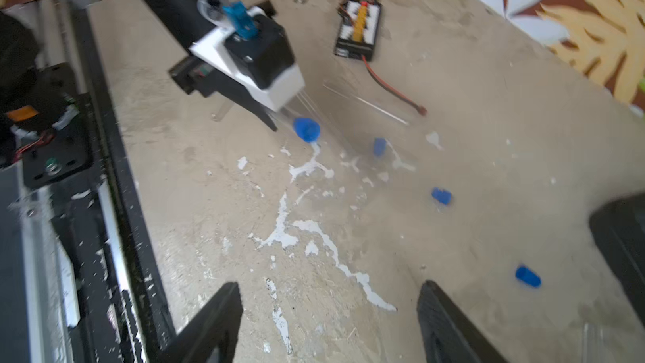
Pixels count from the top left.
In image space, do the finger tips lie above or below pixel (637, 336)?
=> above
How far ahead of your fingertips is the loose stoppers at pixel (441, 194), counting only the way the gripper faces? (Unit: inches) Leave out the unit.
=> 8.4
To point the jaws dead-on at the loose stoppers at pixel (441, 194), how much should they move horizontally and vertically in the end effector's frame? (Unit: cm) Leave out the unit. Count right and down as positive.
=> +14.0, +11.4
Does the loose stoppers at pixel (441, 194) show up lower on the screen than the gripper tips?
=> no
